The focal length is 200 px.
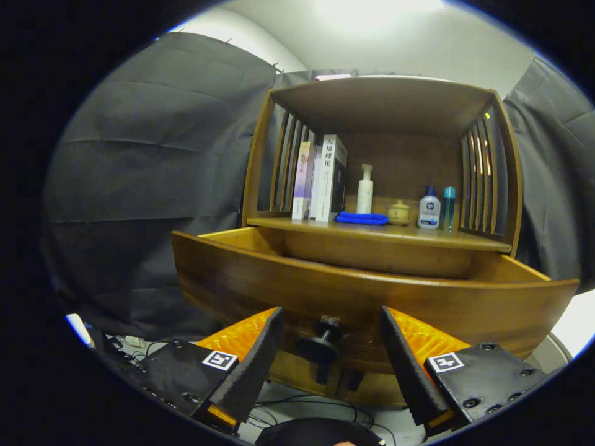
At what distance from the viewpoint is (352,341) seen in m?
0.145

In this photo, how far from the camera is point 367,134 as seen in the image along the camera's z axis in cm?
63.8

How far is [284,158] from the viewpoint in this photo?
1.886ft

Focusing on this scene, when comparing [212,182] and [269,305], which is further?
[212,182]

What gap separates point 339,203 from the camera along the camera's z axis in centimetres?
60.1

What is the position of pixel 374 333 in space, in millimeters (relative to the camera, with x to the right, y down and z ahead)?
(58, 106, 136)

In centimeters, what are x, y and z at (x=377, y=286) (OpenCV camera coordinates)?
(5.5, 5.3, 13.1)

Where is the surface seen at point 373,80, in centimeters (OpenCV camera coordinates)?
(14.1, -36.7, 31.9)

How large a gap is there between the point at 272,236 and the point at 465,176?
60.1 cm

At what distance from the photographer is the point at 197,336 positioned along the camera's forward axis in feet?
2.653

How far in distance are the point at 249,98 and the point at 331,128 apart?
80.9 cm

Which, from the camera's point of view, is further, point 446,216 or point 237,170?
point 237,170

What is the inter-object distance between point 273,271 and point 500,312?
0.203 meters

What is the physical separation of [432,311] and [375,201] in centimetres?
56.8

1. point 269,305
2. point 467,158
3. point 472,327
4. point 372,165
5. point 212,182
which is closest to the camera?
point 472,327

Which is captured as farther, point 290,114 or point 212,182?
point 212,182

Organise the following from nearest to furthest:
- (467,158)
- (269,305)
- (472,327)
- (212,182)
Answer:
(472,327) < (269,305) < (467,158) < (212,182)

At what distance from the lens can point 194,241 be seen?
0.744ft

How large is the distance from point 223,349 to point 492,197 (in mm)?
506

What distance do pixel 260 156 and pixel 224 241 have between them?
23.4cm

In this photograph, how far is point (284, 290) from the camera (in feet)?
0.554

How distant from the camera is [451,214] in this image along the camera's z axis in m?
0.449

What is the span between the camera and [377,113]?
47.3 centimetres
